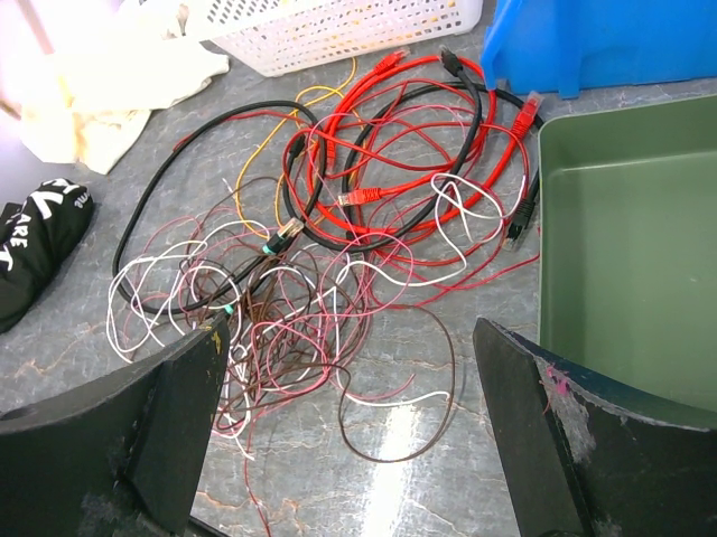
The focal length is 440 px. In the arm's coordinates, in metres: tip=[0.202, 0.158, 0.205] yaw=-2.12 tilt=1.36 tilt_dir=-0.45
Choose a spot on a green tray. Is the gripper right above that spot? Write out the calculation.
Green tray: pixel (629, 195)
Going straight down, the gripper lands at: (470, 411)
Offset right in the image ≈ 0.134 m
Offset up in the image ≈ 0.142 m
Image right, in the arm's axes = (cos(yaw), sin(yaw)) = (cos(-2.12), sin(-2.12)) = (-0.522, -0.853)
Image up, in the arm's axes = (-sin(yaw), cos(yaw)) = (0.853, -0.522)
Move = offset right × image right + offset up × image up = 0.134 × (-0.522, -0.853) + 0.142 × (0.853, -0.522) = (0.051, -0.188) m
Goal = tip + move = (0.202, 0.158) + (0.051, -0.188) = (0.253, -0.030) m
Distance to move = √(0.051² + (-0.188)²) = 0.195 m
Lined up (within 0.02 m)? 0.195 ≥ 0.02, so no
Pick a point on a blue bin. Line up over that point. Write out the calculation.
Blue bin: pixel (564, 47)
Going straight down, the gripper lands at: (470, 411)
Offset right in the image ≈ 0.114 m
Offset up in the image ≈ 0.247 m
Image right, in the arm's axes = (cos(yaw), sin(yaw)) = (cos(-2.12), sin(-2.12)) = (-0.522, -0.853)
Image up, in the arm's axes = (-sin(yaw), cos(yaw)) = (0.853, -0.522)
Move = offset right × image right + offset up × image up = 0.114 × (-0.522, -0.853) + 0.247 × (0.853, -0.522) = (0.151, -0.226) m
Goal = tip + move = (0.202, 0.158) + (0.151, -0.226) = (0.353, -0.068) m
Distance to move = √(0.151² + (-0.226)²) = 0.272 m
Lined up before the move (within 0.02 m)? 0.272 ≥ 0.02, so no
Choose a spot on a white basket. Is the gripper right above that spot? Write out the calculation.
White basket: pixel (277, 36)
Going straight down, the gripper lands at: (470, 411)
Offset right in the image ≈ -0.141 m
Offset up in the image ≈ 0.387 m
Image right, in the arm's axes = (cos(yaw), sin(yaw)) = (cos(-2.12), sin(-2.12)) = (-0.522, -0.853)
Image up, in the arm's axes = (-sin(yaw), cos(yaw)) = (0.853, -0.522)
Move = offset right × image right + offset up × image up = -0.141 × (-0.522, -0.853) + 0.387 × (0.853, -0.522) = (0.404, -0.082) m
Goal = tip + move = (0.202, 0.158) + (0.404, -0.082) = (0.606, 0.076) m
Distance to move = √(0.404² + (-0.082)²) = 0.412 m
Lined up (within 0.02 m)? 0.412 ≥ 0.02, so no
